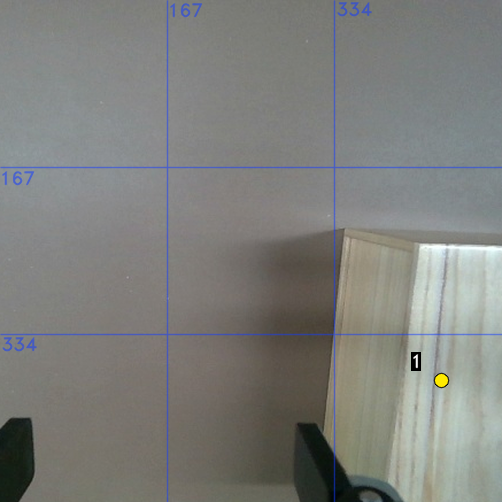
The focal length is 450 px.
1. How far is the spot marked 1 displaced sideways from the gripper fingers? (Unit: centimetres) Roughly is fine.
I'd say 27cm right.
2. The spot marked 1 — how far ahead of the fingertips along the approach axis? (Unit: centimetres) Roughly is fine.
Approx. 29cm.
